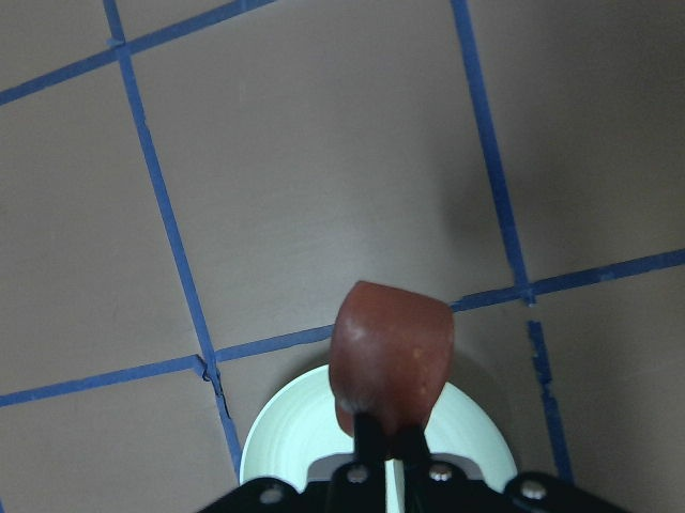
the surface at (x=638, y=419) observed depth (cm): 34
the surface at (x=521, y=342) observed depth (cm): 34
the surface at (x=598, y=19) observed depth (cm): 31
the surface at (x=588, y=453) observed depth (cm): 34
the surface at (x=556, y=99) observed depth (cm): 32
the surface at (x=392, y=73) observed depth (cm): 34
